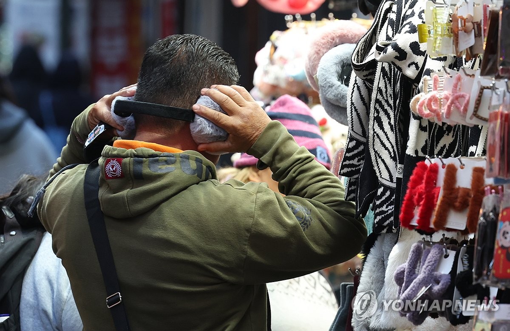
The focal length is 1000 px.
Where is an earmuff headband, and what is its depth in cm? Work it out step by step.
Position in the image: (152, 109)
Edge pixels: (114, 107), (194, 115)
Span in the image = sqrt((194 - 114)^2 + (115 - 107)^2) = 80 px
Real span ≈ 13.0 cm
Distance = focal length * real span / span in the image = 1000 * 13.0 / 80 = 162.5 cm
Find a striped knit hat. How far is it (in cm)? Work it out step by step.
Position in the image: (296, 128)
Edge pixels: (244, 152), (319, 130)
Span in the image = sqrt((319 - 244)^2 + (152 - 130)^2) = 78 px
Real span ≈ 18.8 cm
Distance = focal length * real span / span in the image = 1000 * 18.8 / 78 = 241.0 cm
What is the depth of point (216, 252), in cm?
158.2
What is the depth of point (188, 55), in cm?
165.4
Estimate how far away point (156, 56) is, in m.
1.661
